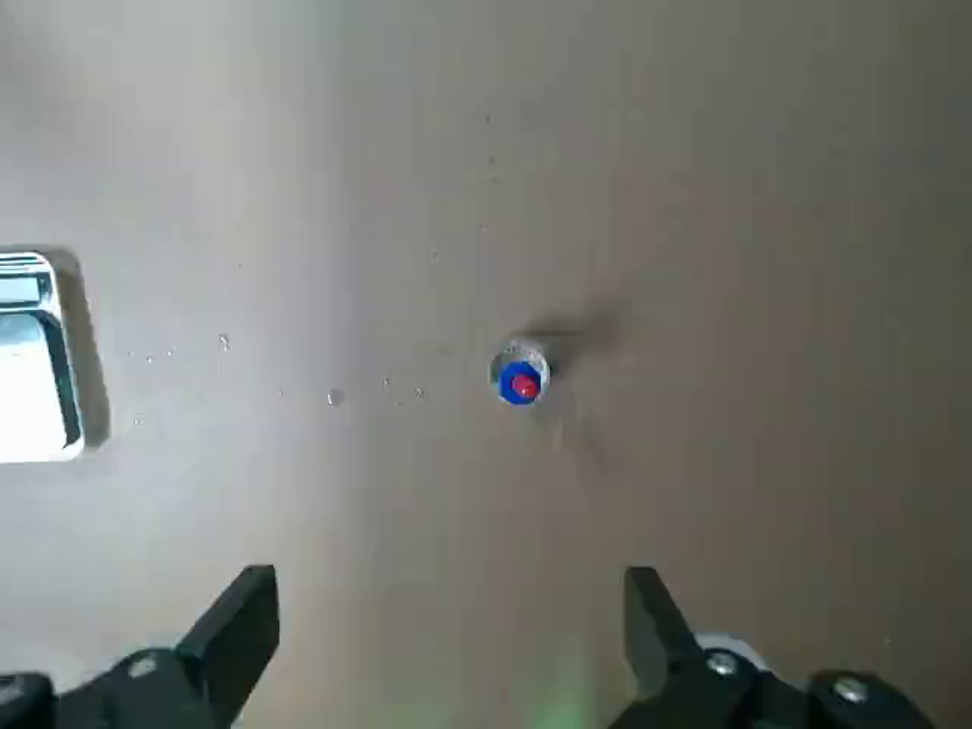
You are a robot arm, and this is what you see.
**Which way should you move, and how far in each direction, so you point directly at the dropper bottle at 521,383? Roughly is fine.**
3 centimetres to the right and 0 centimetres up.

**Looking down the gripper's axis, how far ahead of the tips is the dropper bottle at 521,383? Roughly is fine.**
32 centimetres.

